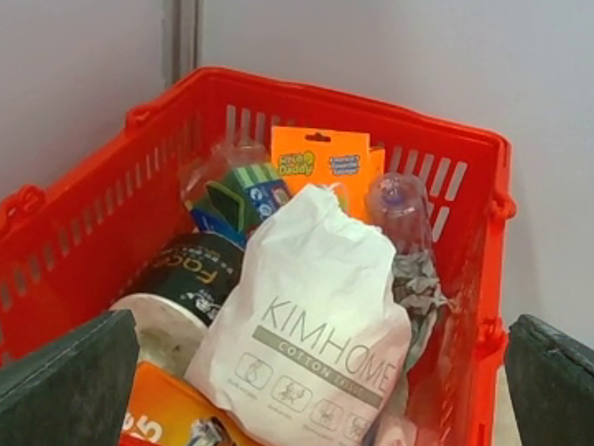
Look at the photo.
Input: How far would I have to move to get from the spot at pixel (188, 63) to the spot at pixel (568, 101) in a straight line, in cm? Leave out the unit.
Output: 38.3
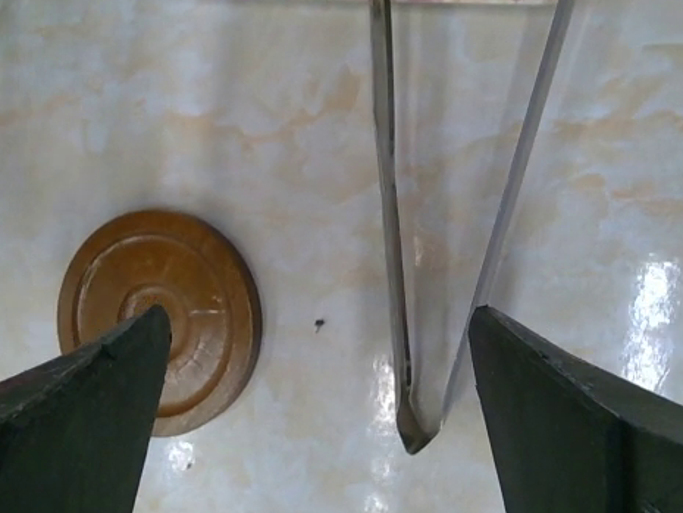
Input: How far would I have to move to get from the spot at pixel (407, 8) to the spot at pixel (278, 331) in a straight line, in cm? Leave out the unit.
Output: 15.8
